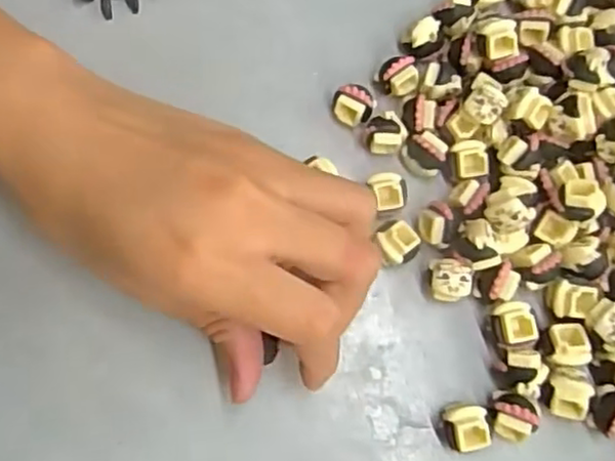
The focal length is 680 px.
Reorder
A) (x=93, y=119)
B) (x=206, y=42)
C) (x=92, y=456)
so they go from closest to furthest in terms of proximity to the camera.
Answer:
(x=93, y=119)
(x=92, y=456)
(x=206, y=42)

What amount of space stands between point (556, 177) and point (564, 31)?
0.066 meters

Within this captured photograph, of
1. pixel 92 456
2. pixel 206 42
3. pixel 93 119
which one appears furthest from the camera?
pixel 206 42

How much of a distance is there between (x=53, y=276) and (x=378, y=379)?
0.413 feet

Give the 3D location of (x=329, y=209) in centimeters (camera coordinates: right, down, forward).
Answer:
(0.7, -0.7, 21.7)

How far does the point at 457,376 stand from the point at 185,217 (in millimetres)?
120

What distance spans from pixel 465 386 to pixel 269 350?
7.2 centimetres

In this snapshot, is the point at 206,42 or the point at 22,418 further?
the point at 206,42

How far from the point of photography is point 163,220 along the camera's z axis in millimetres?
195

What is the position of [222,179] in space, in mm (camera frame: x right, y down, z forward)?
(-26, -15, 203)

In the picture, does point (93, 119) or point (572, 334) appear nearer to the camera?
point (93, 119)

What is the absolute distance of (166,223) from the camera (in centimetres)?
19.4

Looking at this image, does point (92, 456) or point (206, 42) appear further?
point (206, 42)

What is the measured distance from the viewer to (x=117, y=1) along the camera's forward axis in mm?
276

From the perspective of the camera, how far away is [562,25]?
0.918 feet

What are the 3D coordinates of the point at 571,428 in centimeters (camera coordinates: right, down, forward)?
(9.3, 6.9, 25.7)

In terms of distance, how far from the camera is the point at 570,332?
0.252 m

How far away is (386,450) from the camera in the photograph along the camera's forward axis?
9.76 inches

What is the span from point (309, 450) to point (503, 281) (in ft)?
0.298

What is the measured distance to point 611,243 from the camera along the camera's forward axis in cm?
26.0

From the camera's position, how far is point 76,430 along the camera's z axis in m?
0.240

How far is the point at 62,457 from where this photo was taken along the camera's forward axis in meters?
0.238

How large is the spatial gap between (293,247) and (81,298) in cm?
9.2
